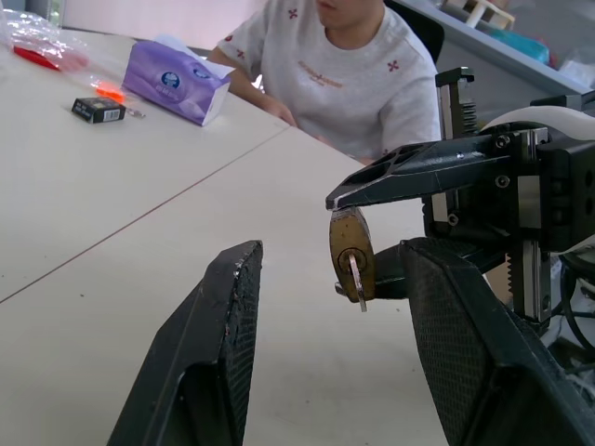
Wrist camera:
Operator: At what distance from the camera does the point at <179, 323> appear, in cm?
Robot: 6.7
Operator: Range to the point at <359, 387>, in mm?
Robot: 239
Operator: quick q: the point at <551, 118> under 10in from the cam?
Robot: Yep
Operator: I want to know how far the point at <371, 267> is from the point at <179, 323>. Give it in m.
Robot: 0.052
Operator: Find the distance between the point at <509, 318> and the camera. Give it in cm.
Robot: 6.3
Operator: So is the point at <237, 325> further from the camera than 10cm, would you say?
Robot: Nope
